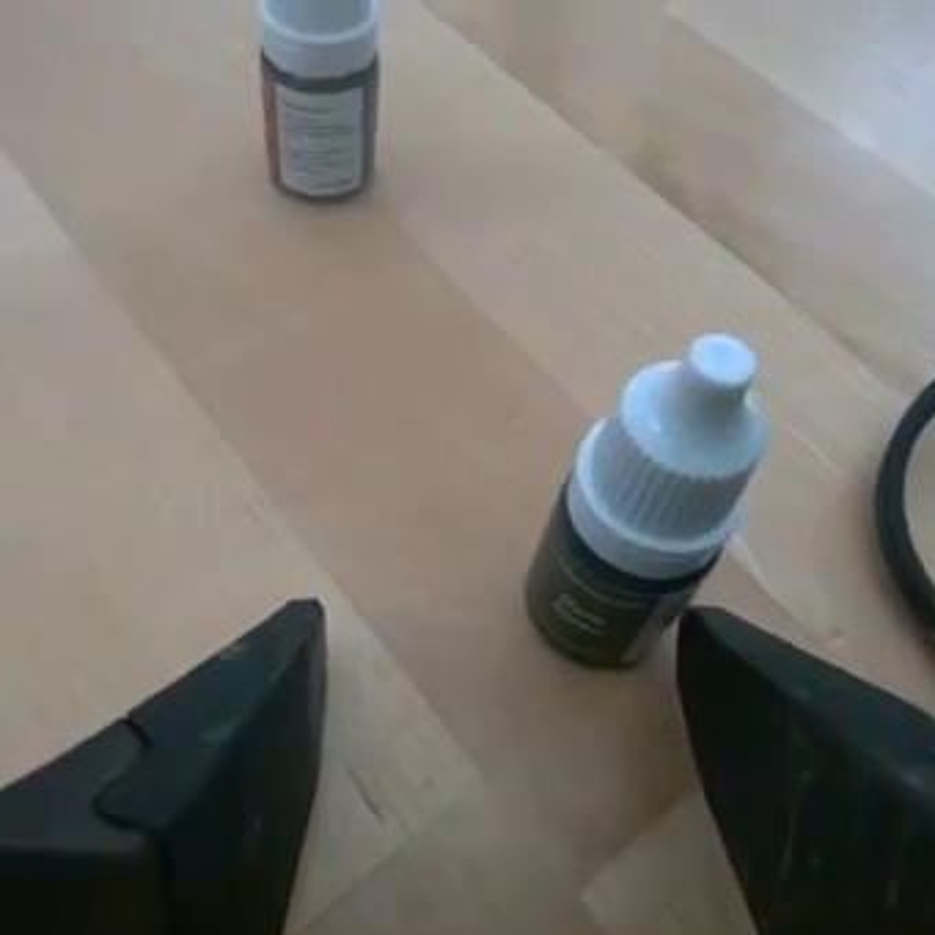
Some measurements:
The small bottle located at column 650, row 510 appears at a camera distance of 8 cm.
